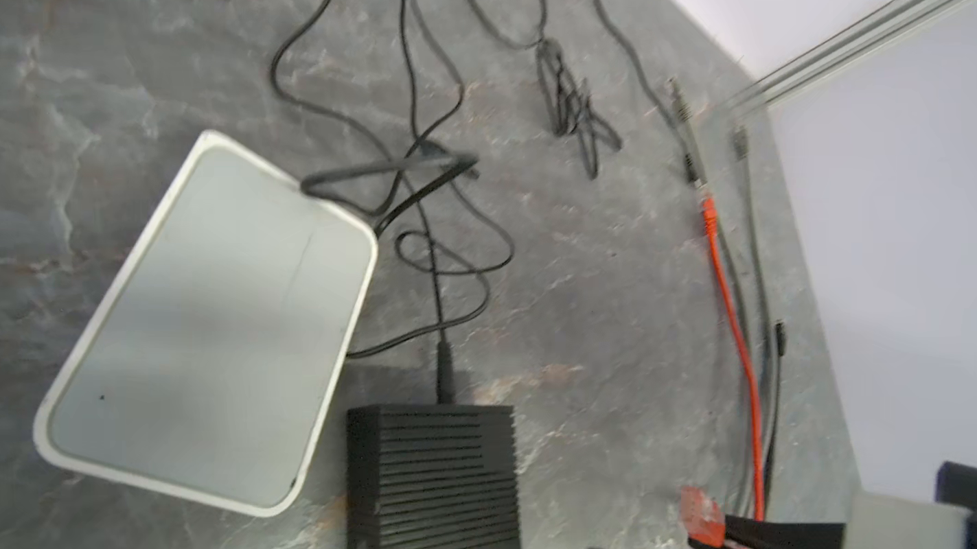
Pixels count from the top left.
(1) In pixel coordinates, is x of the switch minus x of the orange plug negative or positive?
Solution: negative
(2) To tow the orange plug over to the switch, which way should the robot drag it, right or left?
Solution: left
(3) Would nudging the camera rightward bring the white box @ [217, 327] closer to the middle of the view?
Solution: no
